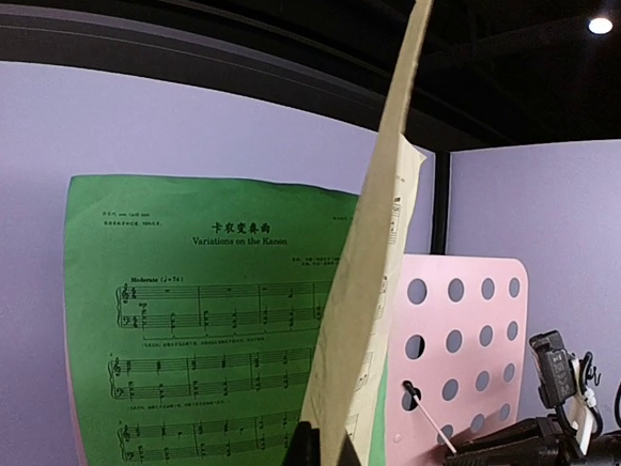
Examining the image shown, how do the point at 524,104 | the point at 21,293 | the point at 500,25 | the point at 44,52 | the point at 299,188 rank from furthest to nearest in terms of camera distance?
the point at 524,104 > the point at 500,25 > the point at 44,52 > the point at 21,293 > the point at 299,188

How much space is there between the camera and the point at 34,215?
0.426m

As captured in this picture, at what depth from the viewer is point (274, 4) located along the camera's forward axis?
6.710ft

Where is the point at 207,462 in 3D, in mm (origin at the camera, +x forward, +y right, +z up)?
(196, -66, -145)

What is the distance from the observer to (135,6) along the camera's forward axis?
1.747 metres

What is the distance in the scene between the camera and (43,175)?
0.428m

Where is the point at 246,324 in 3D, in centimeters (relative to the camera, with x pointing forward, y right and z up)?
(21.6, -3.9, -5.5)

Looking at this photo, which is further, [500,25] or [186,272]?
[500,25]

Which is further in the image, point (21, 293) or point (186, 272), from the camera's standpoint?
point (21, 293)

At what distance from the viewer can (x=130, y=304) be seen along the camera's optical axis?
190mm

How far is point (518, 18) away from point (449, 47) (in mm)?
614

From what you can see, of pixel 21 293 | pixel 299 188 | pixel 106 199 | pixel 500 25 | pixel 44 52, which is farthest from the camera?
pixel 500 25

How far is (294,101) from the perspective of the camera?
2.593 metres

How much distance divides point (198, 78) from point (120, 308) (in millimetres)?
2353

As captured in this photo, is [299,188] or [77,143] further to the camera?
[77,143]

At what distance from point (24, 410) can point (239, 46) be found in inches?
98.31

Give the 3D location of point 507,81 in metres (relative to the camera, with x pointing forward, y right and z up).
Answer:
(2.787, 1.765, 1.369)

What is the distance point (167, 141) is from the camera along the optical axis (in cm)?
52.7

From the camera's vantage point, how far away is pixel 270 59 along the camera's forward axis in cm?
246.5

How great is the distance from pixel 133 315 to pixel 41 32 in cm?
243.1

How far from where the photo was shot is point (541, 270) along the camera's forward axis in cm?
68.8

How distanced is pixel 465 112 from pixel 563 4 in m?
1.727

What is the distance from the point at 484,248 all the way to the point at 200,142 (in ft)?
2.230
